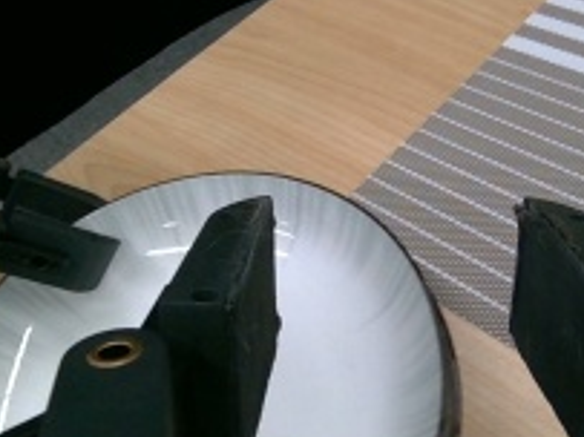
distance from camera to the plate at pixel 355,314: 229 mm
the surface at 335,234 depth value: 240 mm
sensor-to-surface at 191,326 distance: 75 mm
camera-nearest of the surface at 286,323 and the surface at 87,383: the surface at 87,383
